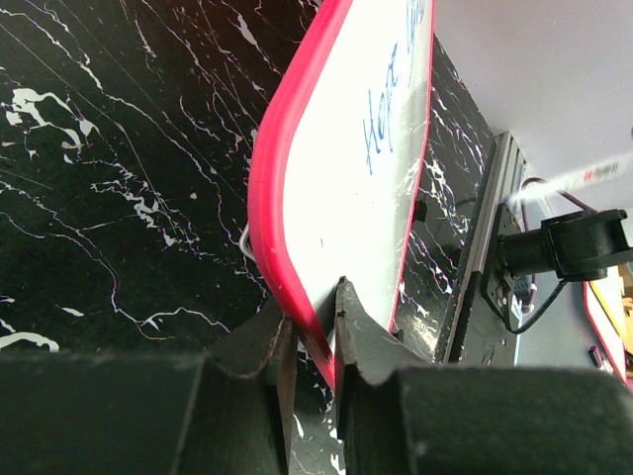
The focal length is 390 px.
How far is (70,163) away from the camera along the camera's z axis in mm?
217

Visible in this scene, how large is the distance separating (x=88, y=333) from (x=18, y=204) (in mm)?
76

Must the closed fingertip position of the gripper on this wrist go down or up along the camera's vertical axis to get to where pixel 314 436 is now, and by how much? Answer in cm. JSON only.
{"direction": "down", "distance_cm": 12.5}

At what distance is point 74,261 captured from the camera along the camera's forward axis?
8.14 inches

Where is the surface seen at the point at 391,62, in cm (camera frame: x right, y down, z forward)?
(3.6, -8.7, 18.7)

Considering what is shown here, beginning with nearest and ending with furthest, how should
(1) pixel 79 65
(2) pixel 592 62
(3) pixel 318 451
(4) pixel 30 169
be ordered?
(4) pixel 30 169 < (1) pixel 79 65 < (3) pixel 318 451 < (2) pixel 592 62

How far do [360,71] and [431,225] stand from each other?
359mm

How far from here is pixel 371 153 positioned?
0.172m

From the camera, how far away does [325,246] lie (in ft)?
0.403

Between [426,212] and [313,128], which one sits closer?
[313,128]

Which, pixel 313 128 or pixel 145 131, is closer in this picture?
pixel 313 128

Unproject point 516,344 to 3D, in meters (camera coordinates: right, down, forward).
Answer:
(0.283, 0.148, 0.545)

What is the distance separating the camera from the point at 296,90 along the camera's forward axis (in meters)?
0.081

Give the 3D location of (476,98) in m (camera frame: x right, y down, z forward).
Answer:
(0.299, -0.269, 0.723)

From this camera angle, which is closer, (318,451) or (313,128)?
(313,128)

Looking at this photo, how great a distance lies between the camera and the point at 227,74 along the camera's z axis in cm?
31.1

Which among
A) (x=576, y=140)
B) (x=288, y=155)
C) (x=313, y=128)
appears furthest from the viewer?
(x=576, y=140)

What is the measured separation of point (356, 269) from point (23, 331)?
6.46 inches

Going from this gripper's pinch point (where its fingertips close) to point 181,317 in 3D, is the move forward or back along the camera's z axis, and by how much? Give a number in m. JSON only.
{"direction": "forward", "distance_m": 0.089}

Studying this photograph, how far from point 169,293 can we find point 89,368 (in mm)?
217

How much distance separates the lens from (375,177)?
0.186 m

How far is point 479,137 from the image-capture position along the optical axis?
65.3 cm

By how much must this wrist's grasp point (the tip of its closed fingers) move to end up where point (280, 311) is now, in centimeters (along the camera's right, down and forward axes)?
(-0.9, 0.2, -3.4)

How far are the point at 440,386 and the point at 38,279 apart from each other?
0.728 feet

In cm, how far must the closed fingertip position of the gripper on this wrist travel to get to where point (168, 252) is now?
13.2

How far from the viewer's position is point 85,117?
0.749 ft

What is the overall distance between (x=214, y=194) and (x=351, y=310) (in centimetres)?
18.6
